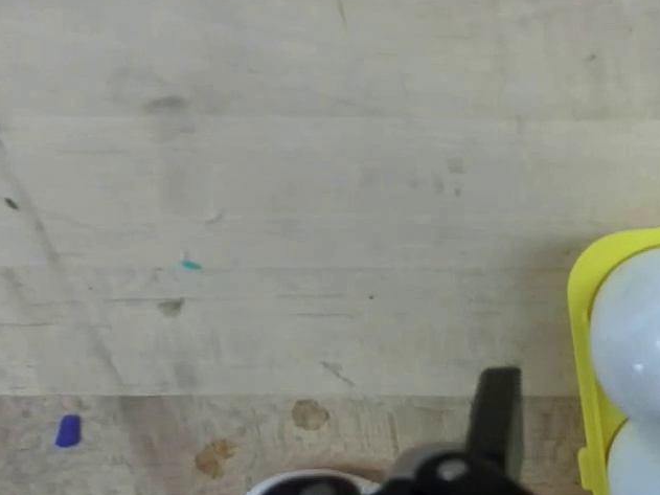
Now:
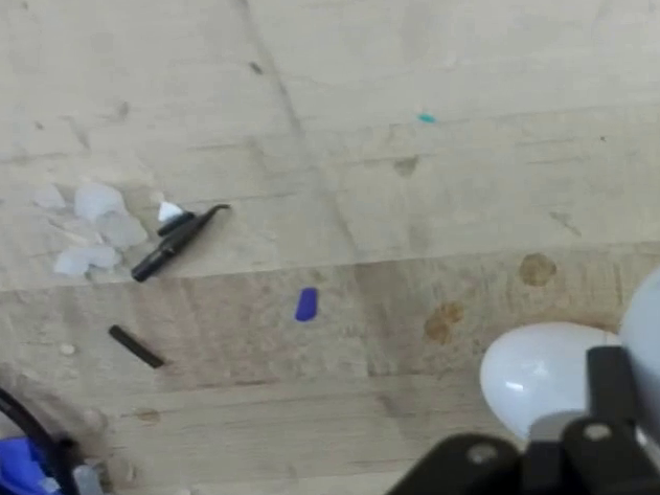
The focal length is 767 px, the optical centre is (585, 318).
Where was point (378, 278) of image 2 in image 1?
[144, 411]
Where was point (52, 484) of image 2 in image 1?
out of view
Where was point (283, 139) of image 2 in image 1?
[42, 272]
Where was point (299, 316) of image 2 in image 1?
[61, 442]
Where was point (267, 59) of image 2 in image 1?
[23, 196]
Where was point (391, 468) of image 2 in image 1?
out of view
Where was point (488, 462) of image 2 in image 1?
on the gripper
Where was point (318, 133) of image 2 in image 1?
[78, 269]
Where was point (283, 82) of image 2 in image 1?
[40, 218]
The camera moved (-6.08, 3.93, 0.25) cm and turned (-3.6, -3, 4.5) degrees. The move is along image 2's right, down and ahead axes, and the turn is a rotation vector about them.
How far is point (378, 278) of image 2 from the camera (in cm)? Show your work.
Match in image 1: (144, 411)
Lens distortion: small
Without the rotation = (144, 411) rotated by (3.6, 3, -4.5) degrees = (205, 392)
Disparity in x = 205 - 378 = -173 px
Pixels from centre = 205 - 585 = -380 px
Depth = (focal length × move right - pixels from centre × move ahead) / disparity = (767 × (-6.08) - (-380) × 0.25) / (-173) = (-4663.36 - (-95)) / (-173) = -4568.36 / (-173) = 26.4 cm
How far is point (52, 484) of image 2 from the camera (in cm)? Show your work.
Match in image 1: out of view, so can't triangulate
Estimated depth ≈ 29.0 cm
